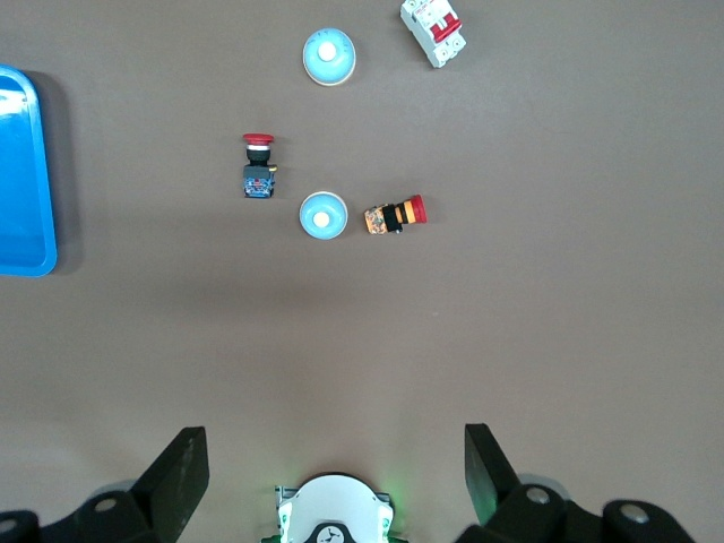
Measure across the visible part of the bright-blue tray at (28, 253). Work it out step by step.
Physical size ≈ 24.9 cm
Opposite edges: (28, 80), (28, 275)
Size in the image = 275 - 80 = 195 px
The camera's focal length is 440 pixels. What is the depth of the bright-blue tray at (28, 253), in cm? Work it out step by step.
Distance = focal length × physical size / size in the image = 440 × 24.9 / 195 = 56.2 cm
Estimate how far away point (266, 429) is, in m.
0.691
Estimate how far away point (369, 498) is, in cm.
69.9
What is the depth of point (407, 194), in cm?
58.4
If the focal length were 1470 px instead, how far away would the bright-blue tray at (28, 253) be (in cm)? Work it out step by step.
Distance = focal length × physical size / size in the image = 1470 × 24.9 / 195 = 187.7 cm
